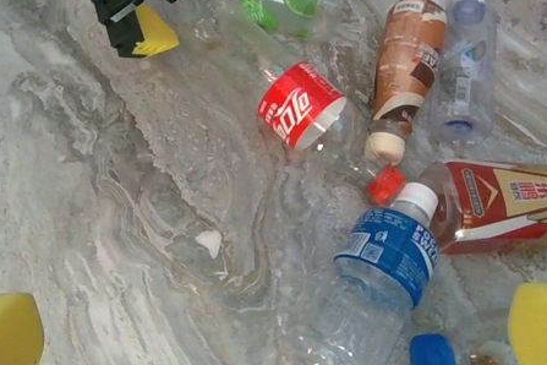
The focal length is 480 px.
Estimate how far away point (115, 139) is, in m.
0.401
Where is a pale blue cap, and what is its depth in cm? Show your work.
Location: (469, 10)
Opposite edges: (452, 7), (485, 7)
Size in pixels = 485 - 452 = 33 px
Actual size ~ 3.2 cm
Distance = focal length * actual size / size in pixels = 480 * 3.2 / 33 = 46.5 cm
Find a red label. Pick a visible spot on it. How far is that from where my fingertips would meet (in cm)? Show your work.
Where the fingertips would meet: pixel (275, 311), depth ~ 9.3 cm
Red label: pixel (300, 104), depth ~ 37.6 cm
Forward = object depth - fingertip depth = 37.6 - 9.3 = 28.3 cm
Right of the fingertips ~ 2.3 cm
Down from the fingertips ~ -5.6 cm
Total distance = sqrt(forward**2 + right**2 + down**2) = sqrt(28.3**2 + 2.3**2 + (-5.6)**2) = 28.9 cm
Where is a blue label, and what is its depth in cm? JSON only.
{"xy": [386, 260], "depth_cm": 31.4}
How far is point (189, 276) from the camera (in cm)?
35.2
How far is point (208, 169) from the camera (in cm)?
40.0
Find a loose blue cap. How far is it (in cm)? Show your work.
Location: (432, 360)
Opposite edges: (409, 359), (454, 359)
Size in pixels = 454 - 409 = 45 px
Actual size ~ 3.0 cm
Distance = focal length * actual size / size in pixels = 480 * 3.0 / 45 = 32.0 cm
